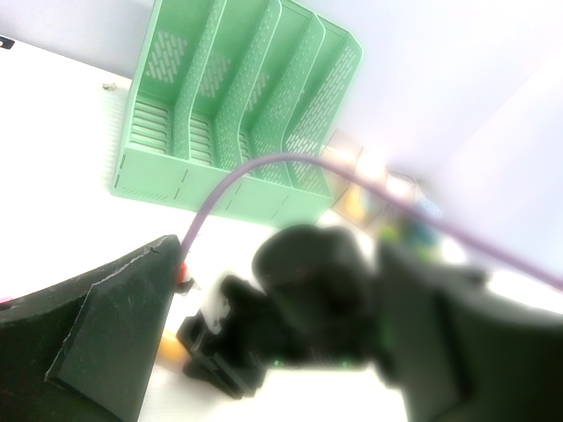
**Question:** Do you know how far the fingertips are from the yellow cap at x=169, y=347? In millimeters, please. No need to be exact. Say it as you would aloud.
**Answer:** two hundred ninety-four millimetres

